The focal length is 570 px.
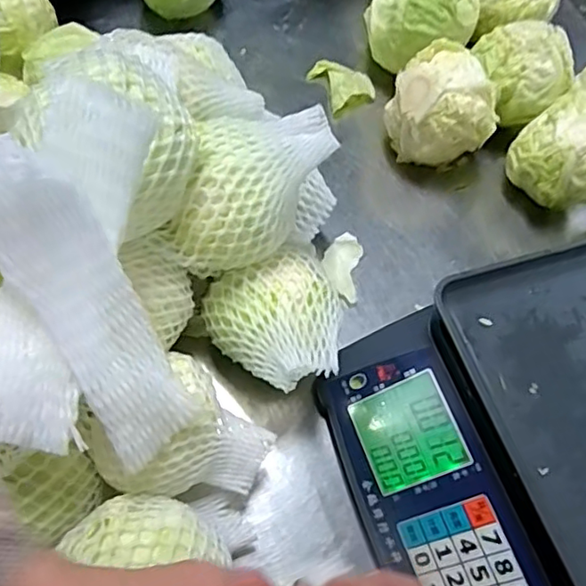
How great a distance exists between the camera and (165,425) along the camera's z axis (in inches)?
16.28

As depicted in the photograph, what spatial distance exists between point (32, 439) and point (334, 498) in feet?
0.973

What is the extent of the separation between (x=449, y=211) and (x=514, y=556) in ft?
1.326

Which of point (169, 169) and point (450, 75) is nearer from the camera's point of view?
point (169, 169)

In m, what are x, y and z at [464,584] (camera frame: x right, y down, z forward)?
(0.137, 0.236, 0.451)

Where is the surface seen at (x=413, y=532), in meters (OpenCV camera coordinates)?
(0.102, 0.206, 0.481)

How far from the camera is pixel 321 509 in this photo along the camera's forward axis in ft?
1.720

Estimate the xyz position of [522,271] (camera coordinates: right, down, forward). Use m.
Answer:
(0.195, -0.015, 0.525)

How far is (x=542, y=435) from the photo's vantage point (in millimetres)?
462

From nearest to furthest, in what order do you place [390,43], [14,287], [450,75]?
1. [14,287]
2. [450,75]
3. [390,43]

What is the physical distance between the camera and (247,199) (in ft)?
1.528

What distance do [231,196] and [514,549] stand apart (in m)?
0.353

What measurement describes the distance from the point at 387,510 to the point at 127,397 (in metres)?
0.258

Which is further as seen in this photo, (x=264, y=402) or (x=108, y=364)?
(x=264, y=402)

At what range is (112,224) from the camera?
0.382 m

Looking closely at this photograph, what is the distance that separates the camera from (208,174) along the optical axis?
1.506 ft

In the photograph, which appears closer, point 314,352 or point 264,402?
point 314,352

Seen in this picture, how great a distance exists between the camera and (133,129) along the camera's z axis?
36.3 cm

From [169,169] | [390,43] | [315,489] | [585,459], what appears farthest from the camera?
[390,43]

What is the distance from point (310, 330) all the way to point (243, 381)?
125 millimetres

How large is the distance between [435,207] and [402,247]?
0.252 ft

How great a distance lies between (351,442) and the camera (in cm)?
53.3

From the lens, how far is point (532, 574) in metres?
0.433
